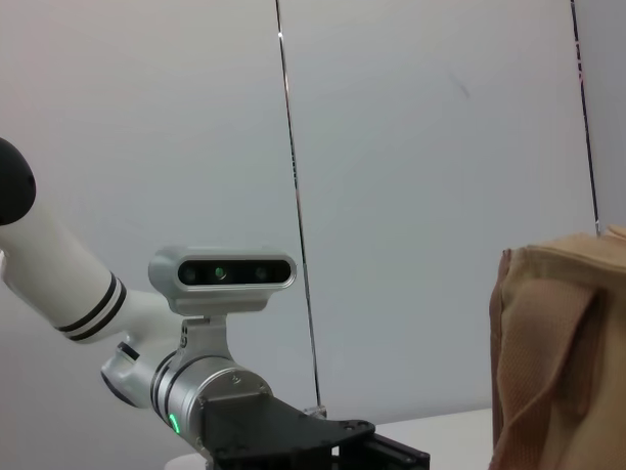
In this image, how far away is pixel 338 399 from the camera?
0.808 m

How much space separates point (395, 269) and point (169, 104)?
35.9 cm

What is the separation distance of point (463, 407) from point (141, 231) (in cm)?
47.7

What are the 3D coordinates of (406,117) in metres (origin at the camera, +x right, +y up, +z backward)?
(0.124, 0.156, -0.818)

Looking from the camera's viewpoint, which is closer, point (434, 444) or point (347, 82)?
point (434, 444)

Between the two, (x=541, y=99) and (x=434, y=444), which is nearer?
(x=434, y=444)

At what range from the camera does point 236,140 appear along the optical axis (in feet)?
2.606

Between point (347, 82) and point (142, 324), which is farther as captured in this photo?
point (347, 82)

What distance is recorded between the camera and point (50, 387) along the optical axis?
2.510 feet

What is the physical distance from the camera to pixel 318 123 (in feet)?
2.646

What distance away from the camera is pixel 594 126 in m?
0.825

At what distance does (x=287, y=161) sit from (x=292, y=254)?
0.121 meters

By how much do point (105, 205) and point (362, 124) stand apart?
342 millimetres

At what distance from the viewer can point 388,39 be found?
0.817 meters

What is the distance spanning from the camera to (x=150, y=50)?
78.2 cm

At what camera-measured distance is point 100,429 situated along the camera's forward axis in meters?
0.771

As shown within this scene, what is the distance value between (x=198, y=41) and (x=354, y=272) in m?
0.356

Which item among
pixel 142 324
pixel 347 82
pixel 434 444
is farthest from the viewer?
pixel 347 82

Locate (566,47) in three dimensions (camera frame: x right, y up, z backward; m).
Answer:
(0.340, 0.252, -0.838)

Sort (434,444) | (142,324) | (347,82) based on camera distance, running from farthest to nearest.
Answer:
(347,82) > (434,444) > (142,324)

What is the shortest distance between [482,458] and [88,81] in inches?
25.12

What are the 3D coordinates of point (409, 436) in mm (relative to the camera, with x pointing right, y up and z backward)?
(117, -244, -754)

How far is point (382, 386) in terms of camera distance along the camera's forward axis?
0.814 metres
